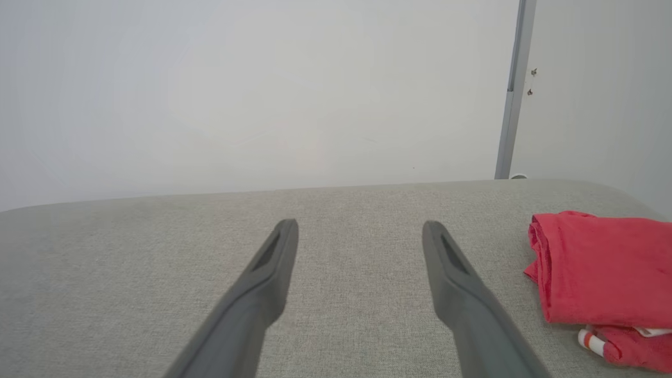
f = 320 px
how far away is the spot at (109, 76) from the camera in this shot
60 cm

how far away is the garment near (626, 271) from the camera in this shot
23 cm

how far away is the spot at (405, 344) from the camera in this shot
24 cm

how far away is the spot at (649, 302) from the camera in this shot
20 cm

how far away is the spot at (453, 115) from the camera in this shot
58 cm

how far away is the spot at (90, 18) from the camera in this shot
55 cm

